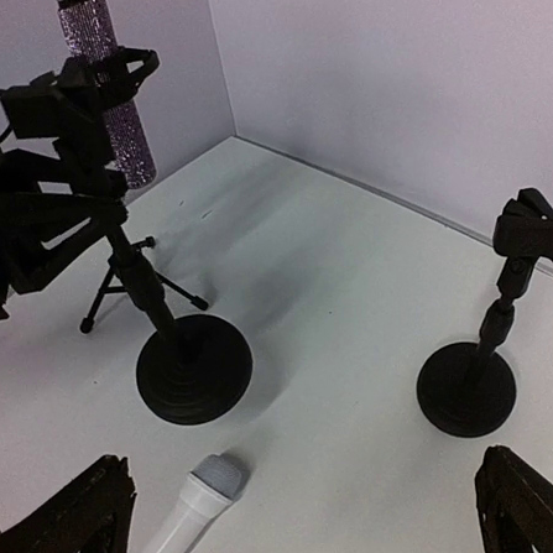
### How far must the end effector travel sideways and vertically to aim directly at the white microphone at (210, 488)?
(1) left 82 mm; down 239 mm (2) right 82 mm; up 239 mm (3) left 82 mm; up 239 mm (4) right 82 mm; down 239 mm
(1)

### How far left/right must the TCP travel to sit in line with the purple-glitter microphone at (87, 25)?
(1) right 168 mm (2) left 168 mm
(2)

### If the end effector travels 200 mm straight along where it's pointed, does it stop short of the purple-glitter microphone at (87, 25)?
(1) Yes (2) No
(1)

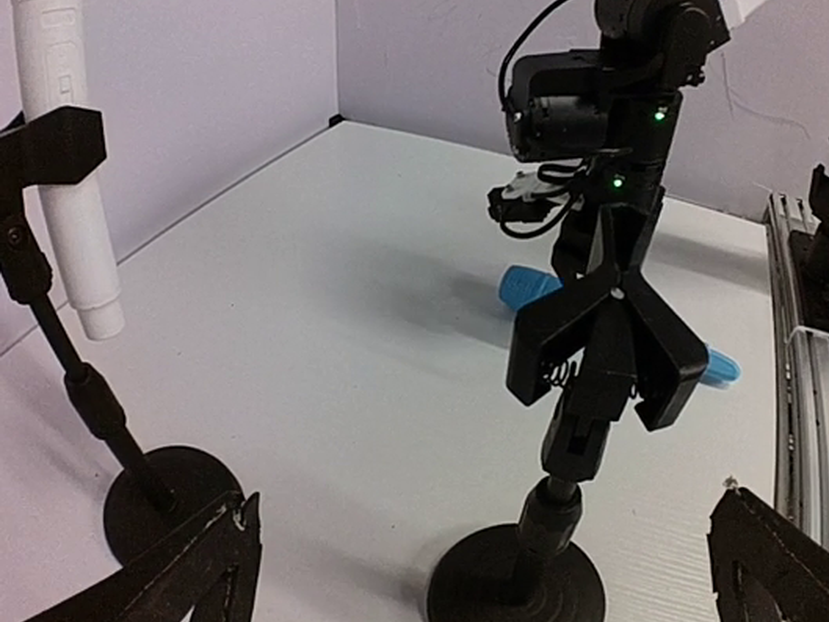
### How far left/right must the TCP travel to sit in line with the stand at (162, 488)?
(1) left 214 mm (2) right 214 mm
(1)

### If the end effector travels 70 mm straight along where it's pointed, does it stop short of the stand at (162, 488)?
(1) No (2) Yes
(2)

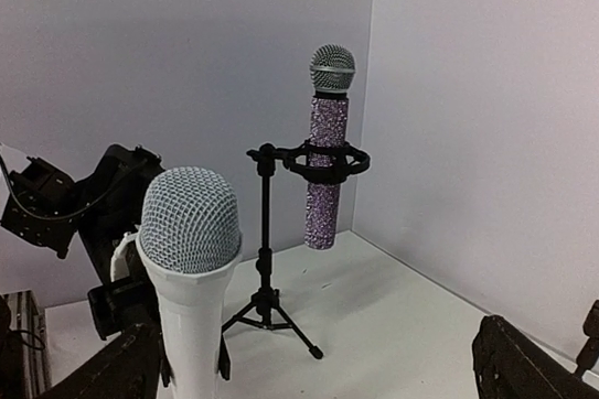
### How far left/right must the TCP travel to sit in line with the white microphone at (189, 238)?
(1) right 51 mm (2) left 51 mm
(2)

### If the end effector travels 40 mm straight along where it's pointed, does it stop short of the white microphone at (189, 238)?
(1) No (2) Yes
(2)

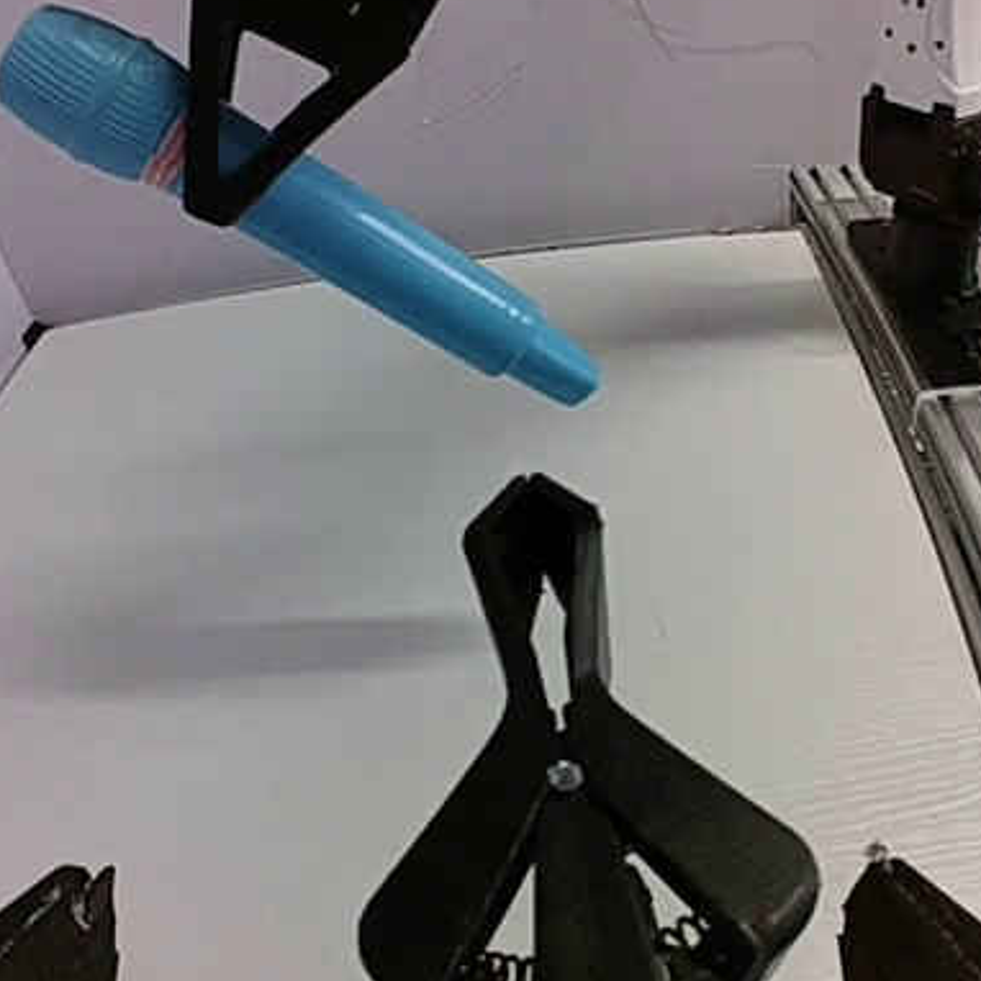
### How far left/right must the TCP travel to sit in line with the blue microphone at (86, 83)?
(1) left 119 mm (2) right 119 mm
(1)

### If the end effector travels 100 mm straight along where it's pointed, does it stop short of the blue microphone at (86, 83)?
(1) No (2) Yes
(2)

